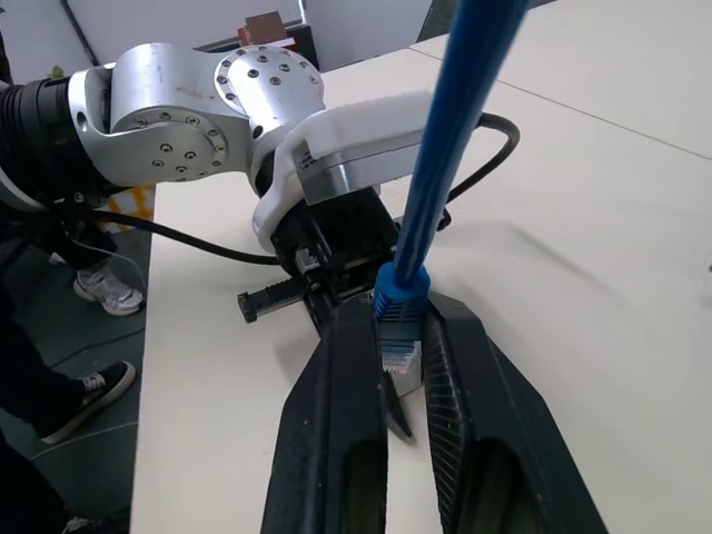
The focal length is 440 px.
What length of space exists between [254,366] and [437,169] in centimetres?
21.0

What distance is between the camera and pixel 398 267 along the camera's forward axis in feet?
0.26

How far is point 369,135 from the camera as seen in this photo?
13.9 cm

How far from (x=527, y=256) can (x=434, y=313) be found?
21.7cm

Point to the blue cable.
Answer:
[445, 146]

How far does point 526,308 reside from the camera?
24.5 cm

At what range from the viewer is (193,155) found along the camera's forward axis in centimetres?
22.4

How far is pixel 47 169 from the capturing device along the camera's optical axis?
0.727 ft

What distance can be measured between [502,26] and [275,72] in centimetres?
19.8

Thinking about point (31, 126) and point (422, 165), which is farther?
point (31, 126)

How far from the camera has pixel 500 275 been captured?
26.8 centimetres

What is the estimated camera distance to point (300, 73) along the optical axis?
231 millimetres

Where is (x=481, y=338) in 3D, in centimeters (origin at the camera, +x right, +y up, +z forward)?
(2.2, -1.2, 7.5)

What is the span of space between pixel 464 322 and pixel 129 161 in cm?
20.0

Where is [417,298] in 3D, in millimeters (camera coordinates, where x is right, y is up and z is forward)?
(13, -5, 84)

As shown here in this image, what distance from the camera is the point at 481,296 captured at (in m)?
0.26

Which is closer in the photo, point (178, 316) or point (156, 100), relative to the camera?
point (156, 100)
